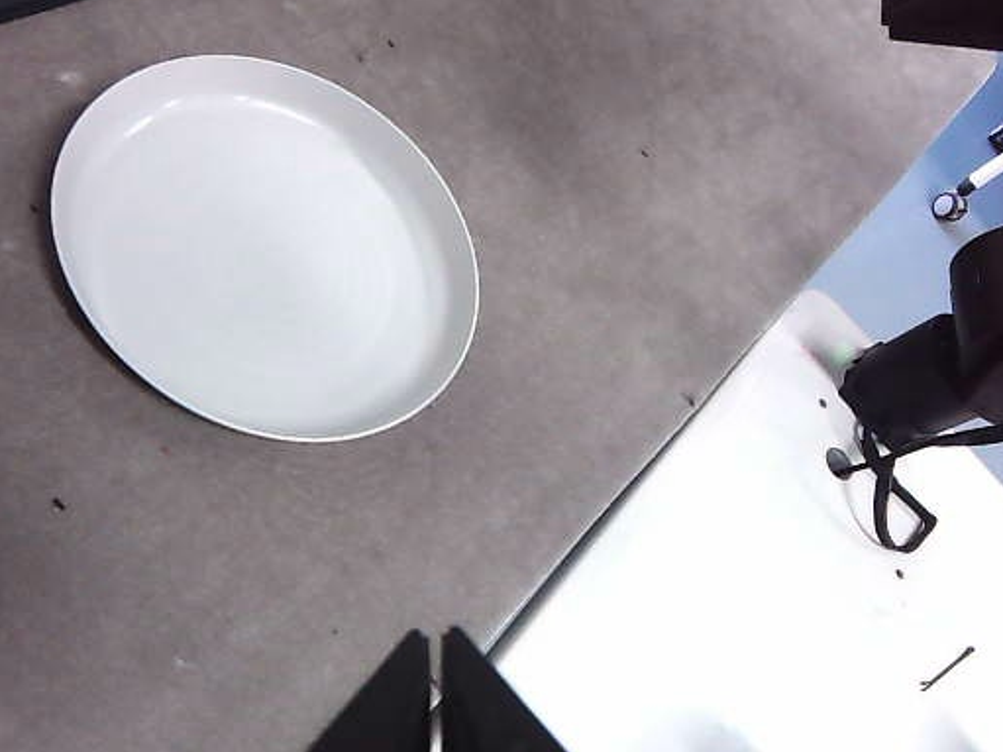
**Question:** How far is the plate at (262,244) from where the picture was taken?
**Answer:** Estimated at 0.395 m.

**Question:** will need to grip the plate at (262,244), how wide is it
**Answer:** About 0.186 m.

